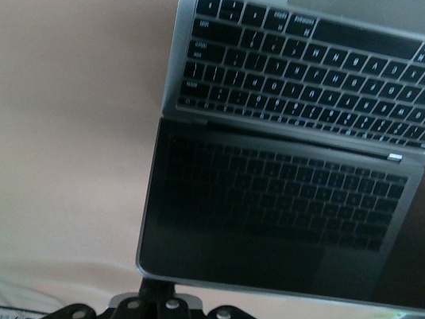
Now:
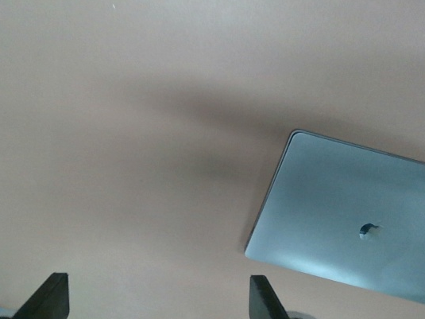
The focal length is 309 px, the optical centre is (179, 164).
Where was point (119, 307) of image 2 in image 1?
[14, 207]
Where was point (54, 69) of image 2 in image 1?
out of view
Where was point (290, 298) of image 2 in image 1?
hidden
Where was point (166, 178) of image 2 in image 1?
out of view
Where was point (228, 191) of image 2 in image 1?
out of view
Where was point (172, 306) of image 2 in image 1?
[81, 199]
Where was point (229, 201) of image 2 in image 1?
[116, 19]
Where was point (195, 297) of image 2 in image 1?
[108, 185]
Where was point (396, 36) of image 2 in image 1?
out of view
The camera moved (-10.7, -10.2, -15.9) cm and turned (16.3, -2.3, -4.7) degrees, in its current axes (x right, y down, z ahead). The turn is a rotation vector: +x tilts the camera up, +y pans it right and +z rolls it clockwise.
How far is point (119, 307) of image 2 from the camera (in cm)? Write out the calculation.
Match in image 1: (14, 207)
Lens distortion: small
Without the rotation = (14, 207) rotated by (-16.3, 2.3, 4.7) degrees = (11, 286)
Parallax in x = 11 - 119 = -108 px
Pixels from centre = 11 - 179 = -168 px
Depth = (focal length · move right - pixels from centre · move ahead) / parallax = (309 · (-10.7) - (-168) · (-15.9)) / (-108) = (-3306.3 - 2671.2) / (-108) = -5977.5 / (-108) = 55.3 cm
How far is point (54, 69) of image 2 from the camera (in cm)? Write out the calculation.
Match in image 1: out of view, so can't triangulate
Depth by eye ≈ 39.4 cm
